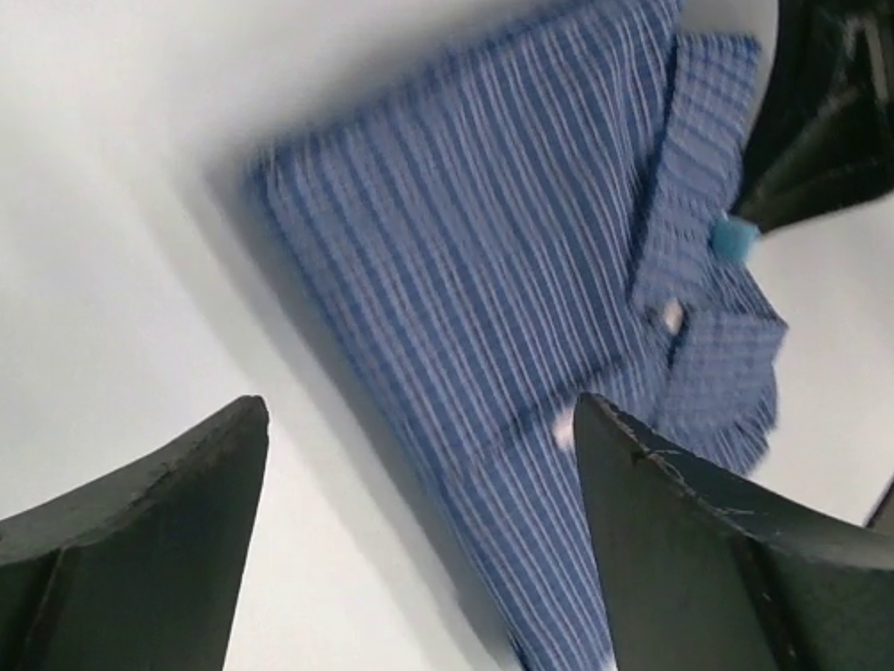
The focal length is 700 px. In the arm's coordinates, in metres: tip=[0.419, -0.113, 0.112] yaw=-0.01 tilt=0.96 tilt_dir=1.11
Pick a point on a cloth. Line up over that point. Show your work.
Cloth: pixel (497, 228)
Going straight down, the gripper lands at: (263, 363)
Offset right in the picture ≈ 0.076 m
Offset up in the picture ≈ 0.045 m
Picture right, in the arm's axes = (cos(yaw), sin(yaw)) = (cos(-0.01), sin(-0.01)) = (1.000, -0.010)
Picture up, in the arm's axes = (-sin(yaw), cos(yaw)) = (0.010, 1.000)
Move = offset right · picture right + offset up · picture up = 0.076 · (1.000, -0.010) + 0.045 · (0.010, 1.000) = (0.076, 0.044) m
New position = tip + move = (0.419, -0.113) + (0.076, 0.044) = (0.495, -0.069) m
Length of the move = √(0.076² + 0.044²) = 0.088 m
Lined up before the move (within 0.02 m)? 0.088 ≥ 0.02, so no
